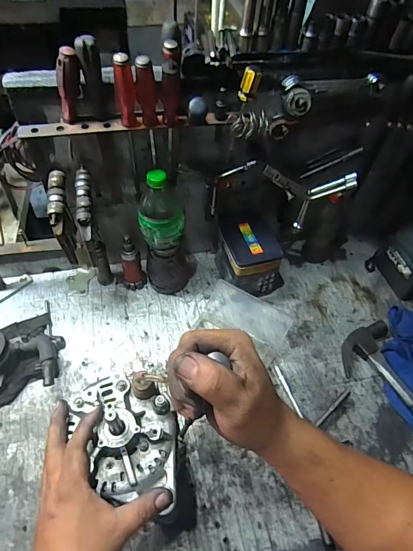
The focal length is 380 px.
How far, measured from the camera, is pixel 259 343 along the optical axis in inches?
27.51

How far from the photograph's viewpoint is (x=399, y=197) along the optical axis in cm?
79.9

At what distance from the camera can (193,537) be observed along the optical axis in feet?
1.77

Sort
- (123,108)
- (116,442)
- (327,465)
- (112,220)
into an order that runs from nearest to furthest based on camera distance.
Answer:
1. (327,465)
2. (116,442)
3. (123,108)
4. (112,220)

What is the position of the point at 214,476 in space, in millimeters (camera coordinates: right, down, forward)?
(12, 312, 586)

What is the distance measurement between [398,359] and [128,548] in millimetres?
545

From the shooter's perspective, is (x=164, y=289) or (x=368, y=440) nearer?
(x=368, y=440)

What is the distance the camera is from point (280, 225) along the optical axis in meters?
0.79

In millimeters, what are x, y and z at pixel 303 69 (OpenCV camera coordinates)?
(143, -302, 552)

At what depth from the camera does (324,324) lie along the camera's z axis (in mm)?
757

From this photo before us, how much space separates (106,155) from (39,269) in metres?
0.34

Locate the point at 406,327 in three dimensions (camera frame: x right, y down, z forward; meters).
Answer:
(0.390, 0.102, 0.735)

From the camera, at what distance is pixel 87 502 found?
14.85 inches

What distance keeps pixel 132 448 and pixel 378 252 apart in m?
0.68

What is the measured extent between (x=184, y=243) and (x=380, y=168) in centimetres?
41.8

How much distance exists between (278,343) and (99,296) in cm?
37.5

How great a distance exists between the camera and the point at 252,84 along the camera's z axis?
507mm

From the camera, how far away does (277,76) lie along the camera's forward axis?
1.812 ft

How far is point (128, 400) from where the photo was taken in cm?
46.2

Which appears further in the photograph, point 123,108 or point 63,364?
point 63,364

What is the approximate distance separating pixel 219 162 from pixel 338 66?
0.733 ft

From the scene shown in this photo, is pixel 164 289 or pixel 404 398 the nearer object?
pixel 404 398

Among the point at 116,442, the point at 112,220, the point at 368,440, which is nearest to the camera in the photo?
the point at 116,442
